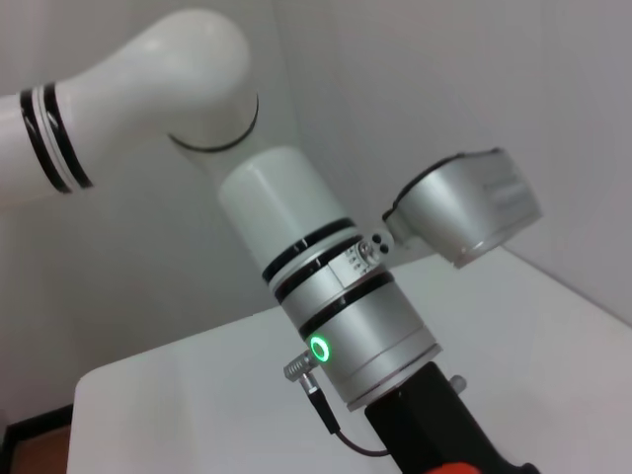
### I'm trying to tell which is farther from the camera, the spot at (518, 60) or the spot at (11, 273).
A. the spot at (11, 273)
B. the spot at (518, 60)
A

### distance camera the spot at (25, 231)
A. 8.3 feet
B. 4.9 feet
B

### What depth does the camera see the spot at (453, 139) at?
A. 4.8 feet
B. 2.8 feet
B

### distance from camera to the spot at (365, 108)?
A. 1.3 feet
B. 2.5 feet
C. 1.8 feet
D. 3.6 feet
D

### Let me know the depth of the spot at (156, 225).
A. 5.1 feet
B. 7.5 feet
A

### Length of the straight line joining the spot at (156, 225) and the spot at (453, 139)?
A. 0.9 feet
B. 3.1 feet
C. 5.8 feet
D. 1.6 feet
B

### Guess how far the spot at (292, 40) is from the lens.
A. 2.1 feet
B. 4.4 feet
B

